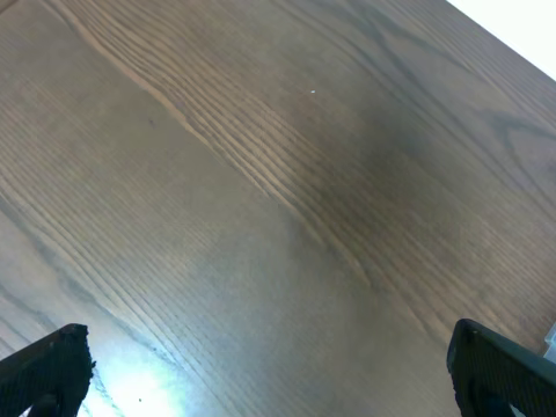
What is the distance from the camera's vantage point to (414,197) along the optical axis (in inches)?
16.40

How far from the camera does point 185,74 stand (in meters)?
0.42

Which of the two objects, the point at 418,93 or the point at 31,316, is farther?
the point at 418,93

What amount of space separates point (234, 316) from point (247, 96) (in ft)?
0.78

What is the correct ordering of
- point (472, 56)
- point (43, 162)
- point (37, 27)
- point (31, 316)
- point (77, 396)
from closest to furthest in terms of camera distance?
point (77, 396) → point (31, 316) → point (43, 162) → point (37, 27) → point (472, 56)

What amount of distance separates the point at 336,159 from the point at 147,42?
25.5 cm

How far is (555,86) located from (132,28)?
1.682 ft

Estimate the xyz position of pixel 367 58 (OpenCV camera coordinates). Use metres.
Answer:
(0.107, -0.179, 0.454)

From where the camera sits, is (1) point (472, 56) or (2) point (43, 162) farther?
(1) point (472, 56)

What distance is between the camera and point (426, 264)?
0.40 metres

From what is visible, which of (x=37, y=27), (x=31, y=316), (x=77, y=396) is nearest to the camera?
(x=77, y=396)

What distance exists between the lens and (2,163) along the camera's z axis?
374 millimetres

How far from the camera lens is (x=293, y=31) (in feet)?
1.48

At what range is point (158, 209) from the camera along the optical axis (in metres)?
0.38

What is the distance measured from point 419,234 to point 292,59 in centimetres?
24.6

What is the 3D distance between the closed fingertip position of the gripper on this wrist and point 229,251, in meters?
0.29

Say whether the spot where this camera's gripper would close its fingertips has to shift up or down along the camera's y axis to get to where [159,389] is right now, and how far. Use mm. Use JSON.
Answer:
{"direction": "down", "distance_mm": 135}

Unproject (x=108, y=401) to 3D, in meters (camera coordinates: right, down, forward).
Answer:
(-0.156, 0.177, 0.336)

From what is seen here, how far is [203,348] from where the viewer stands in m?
0.35

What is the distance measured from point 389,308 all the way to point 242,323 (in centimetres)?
14.9

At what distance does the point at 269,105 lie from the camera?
424mm

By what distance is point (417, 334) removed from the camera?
38.2cm

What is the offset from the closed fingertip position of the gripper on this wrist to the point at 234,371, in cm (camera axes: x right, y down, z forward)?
(-3.6, 12.0, 25.9)

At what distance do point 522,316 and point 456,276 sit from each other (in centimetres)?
7.8

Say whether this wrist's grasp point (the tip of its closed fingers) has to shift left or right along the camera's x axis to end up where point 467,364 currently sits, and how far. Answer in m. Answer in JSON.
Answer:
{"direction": "right", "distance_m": 0.051}

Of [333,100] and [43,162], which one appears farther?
[333,100]

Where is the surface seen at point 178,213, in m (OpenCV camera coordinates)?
(-0.102, 0.005, 0.383)
